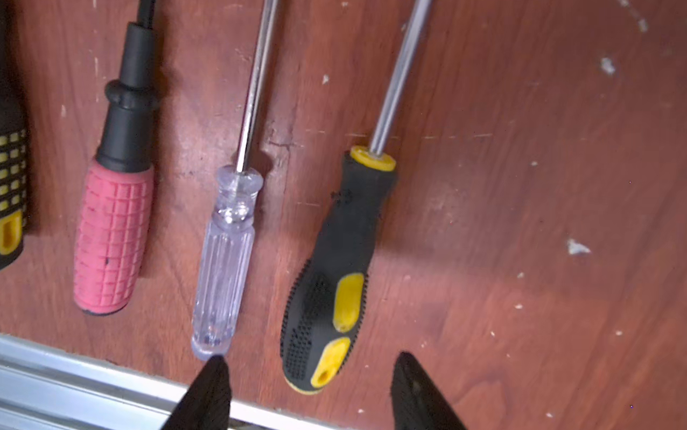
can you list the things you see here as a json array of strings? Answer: ["screwdriver with a clear handle", "black and yellow screwdriver", "tool with a pink and black handle", "black and yellow handle at the left edge", "metal strip", "reddish-brown surface", "black gripper fingers"]
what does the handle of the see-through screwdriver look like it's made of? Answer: it looks like it's made of clear plastic.
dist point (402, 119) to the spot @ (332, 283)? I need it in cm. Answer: Approx. 5.3 centimeters.
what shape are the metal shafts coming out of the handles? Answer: long, thin and straight rods
